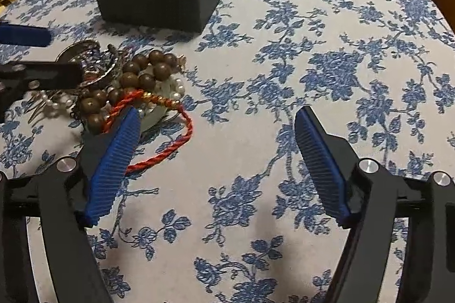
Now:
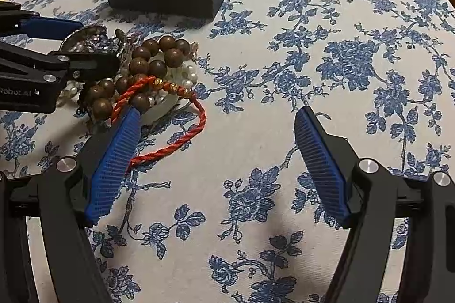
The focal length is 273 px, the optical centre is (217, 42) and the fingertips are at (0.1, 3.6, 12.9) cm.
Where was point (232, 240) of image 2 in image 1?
[215, 244]
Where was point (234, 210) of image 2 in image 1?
[218, 216]
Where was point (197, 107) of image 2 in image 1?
[185, 118]
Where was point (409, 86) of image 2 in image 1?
[392, 95]
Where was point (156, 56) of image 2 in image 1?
[145, 70]
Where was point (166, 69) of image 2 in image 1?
[155, 82]
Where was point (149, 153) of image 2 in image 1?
[139, 162]
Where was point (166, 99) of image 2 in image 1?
[154, 110]
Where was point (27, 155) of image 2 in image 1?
[25, 163]
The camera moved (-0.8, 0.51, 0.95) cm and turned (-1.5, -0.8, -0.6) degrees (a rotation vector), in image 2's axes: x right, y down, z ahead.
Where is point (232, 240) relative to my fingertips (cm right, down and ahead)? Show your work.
In image 1: (215, 244)
Lens distortion: too large to triangulate
Estimated depth: about 11.4 cm
Right of the camera: about 0.8 cm
Down from the camera: about 10.3 cm
Offset = (right, down, depth) - fingertips = (0.8, 10.3, 11.4) - (0.1, 3.6, 12.9) = (0.7, 6.7, -1.5) cm
Between the fingers? no
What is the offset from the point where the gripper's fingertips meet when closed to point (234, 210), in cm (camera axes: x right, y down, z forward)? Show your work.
In image 1: (218, 216)
Lens distortion: too large to triangulate
Estimated depth: about 12.7 cm
Right of the camera: about 0.9 cm
Down from the camera: about 9.1 cm
Offset = (right, down, depth) - fingertips = (0.9, 9.1, 12.7) - (0.1, 3.6, 12.9) = (0.8, 5.5, -0.2) cm
Between the fingers? no
